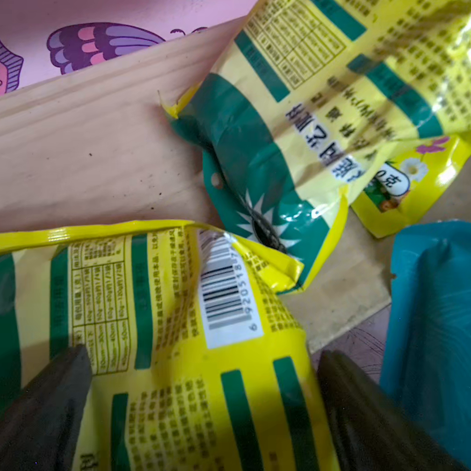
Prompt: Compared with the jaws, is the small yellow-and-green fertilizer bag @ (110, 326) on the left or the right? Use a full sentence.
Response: The small yellow-and-green fertilizer bag @ (110, 326) lies to the gripper's left.

